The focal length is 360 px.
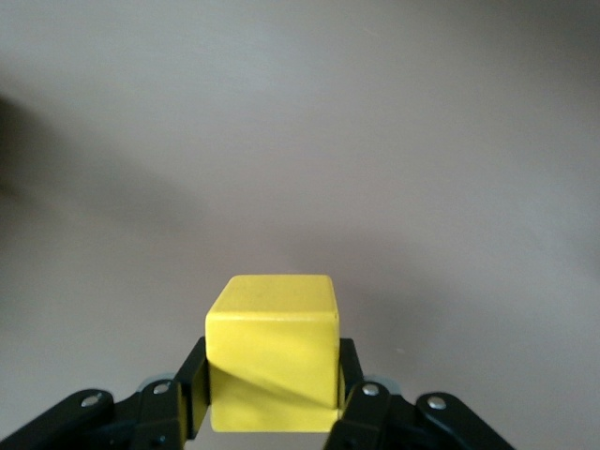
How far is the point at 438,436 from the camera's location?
0.097 m

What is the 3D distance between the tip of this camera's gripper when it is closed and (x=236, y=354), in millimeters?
34

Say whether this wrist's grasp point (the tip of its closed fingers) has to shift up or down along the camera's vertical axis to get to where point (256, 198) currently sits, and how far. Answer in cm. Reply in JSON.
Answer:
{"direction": "up", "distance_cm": 8.9}

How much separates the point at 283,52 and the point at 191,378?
0.320 meters

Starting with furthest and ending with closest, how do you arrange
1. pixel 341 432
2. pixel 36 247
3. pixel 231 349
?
1. pixel 36 247
2. pixel 231 349
3. pixel 341 432

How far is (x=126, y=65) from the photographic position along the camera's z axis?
0.364 m

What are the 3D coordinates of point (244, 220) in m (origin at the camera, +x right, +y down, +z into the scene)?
(-0.062, -0.006, 0.385)

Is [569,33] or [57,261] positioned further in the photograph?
[57,261]

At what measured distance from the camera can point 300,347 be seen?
135 millimetres

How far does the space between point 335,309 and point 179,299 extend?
1.018 feet

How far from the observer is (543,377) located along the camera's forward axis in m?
0.395

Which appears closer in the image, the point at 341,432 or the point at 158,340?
the point at 341,432

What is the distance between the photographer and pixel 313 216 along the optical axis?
1.245 ft

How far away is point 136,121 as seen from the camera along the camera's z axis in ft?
1.226

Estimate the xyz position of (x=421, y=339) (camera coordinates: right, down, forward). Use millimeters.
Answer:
(130, 124, 396)

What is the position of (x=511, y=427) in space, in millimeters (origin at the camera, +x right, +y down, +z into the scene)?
(237, 227, 407)

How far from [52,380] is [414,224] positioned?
1.515 feet

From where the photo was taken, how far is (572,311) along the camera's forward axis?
1.248 feet

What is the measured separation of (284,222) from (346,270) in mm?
83

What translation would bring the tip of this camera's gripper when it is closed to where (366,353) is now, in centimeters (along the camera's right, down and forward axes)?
(8.2, 8.2, 23.9)

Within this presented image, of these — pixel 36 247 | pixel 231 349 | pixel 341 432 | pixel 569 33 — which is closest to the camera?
pixel 341 432

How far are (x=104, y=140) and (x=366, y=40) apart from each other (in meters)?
0.285

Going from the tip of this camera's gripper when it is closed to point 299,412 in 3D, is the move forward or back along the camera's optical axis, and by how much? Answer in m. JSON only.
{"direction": "back", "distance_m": 0.026}

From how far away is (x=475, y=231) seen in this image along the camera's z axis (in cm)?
37.2

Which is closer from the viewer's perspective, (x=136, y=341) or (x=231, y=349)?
(x=231, y=349)

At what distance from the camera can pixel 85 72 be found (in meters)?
0.368

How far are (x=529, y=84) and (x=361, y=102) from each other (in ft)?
0.525
